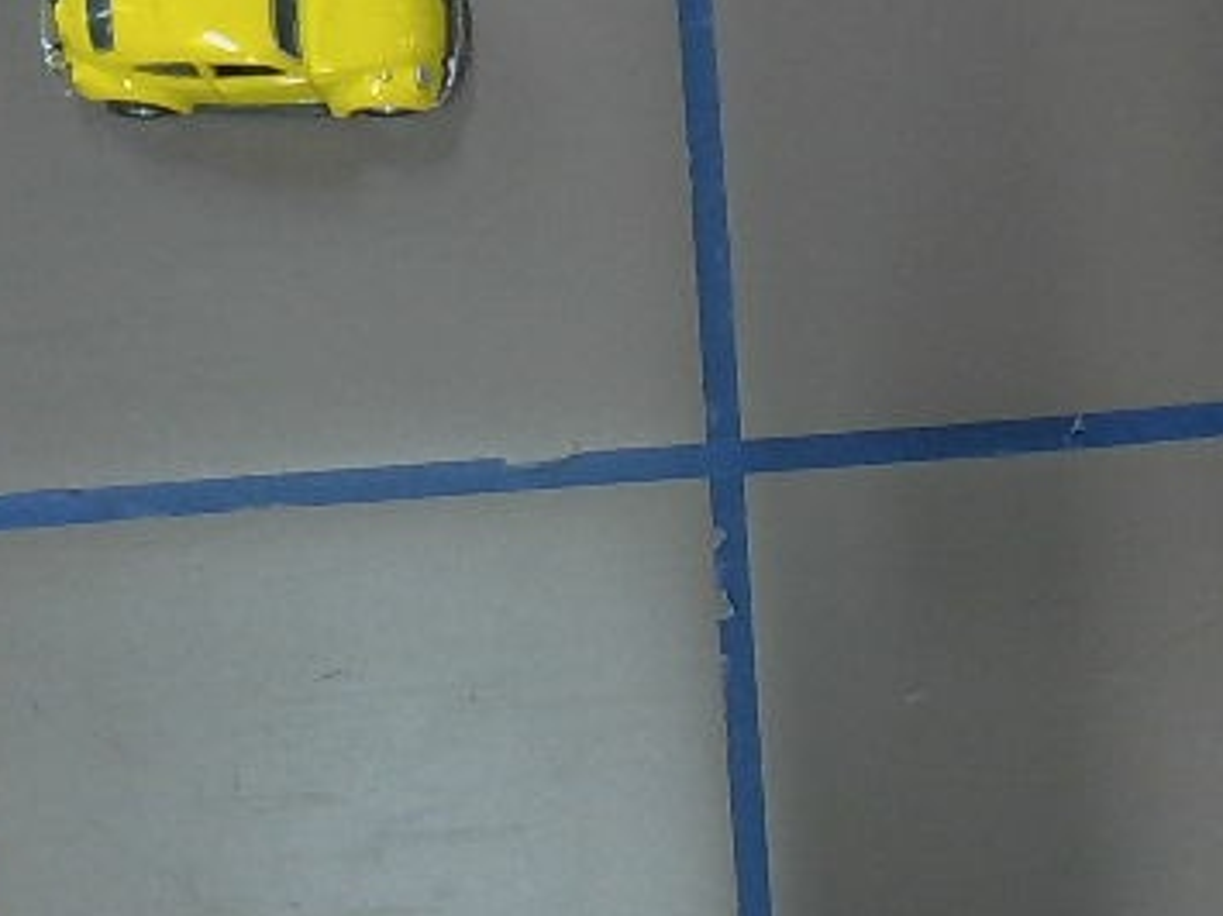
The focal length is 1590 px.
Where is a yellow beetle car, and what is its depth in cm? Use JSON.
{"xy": [253, 18], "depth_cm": 42.2}
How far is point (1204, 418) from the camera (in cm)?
46.1
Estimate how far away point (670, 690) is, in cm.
47.3
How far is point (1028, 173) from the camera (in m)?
0.453
